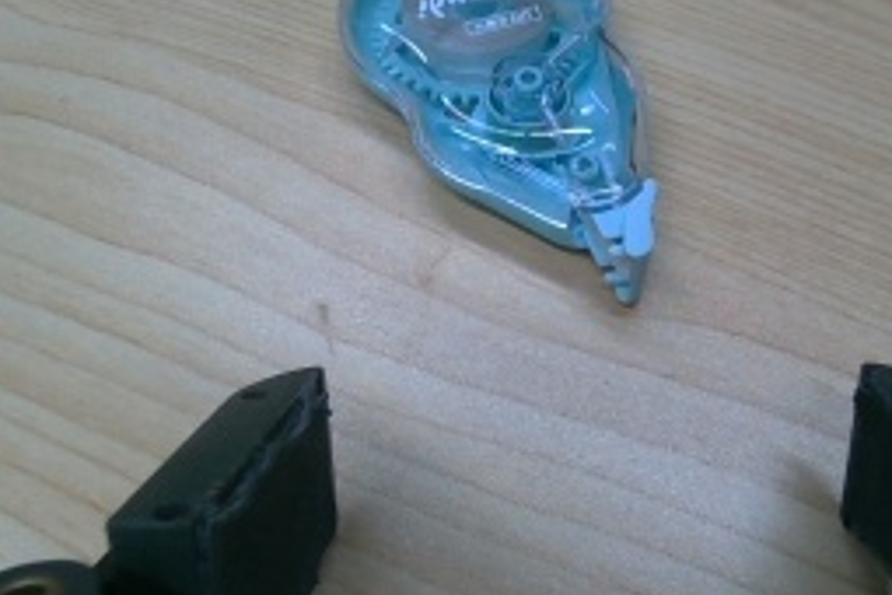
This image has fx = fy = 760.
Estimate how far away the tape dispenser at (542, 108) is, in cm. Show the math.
Actual size ≈ 4.0 cm
Endpoints: (419, 150), (635, 78)
Size in pixels = √((635 − 419)² + (150 − 78)²) = 228 px
Distance from the camera = focal length × actual size ÷ size in pixels = 760 × 4.0 ÷ 228 = 13.3 cm
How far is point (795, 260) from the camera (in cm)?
12.8
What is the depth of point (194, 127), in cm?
14.3
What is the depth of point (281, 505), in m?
0.07
